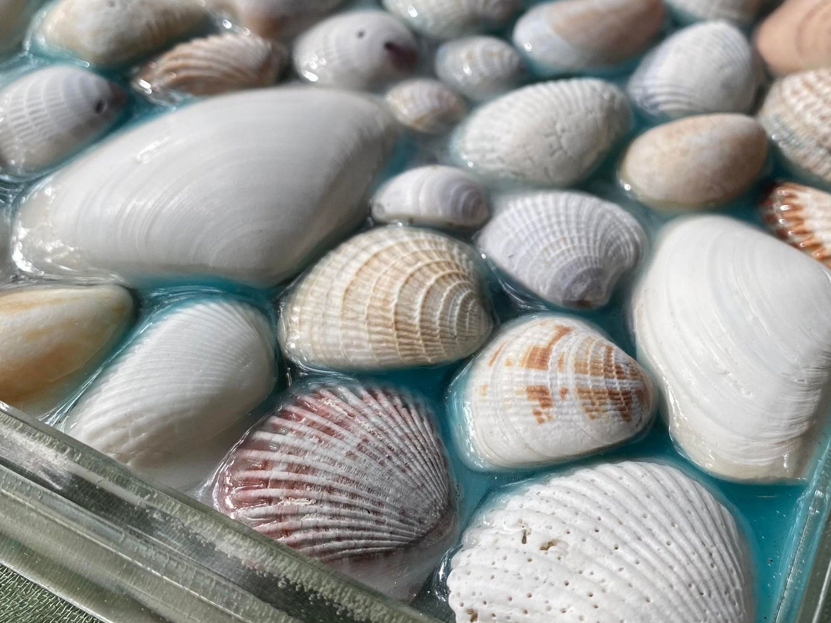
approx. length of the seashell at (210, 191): 5.0 centimeters
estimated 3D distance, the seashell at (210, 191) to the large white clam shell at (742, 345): 7.1 centimeters
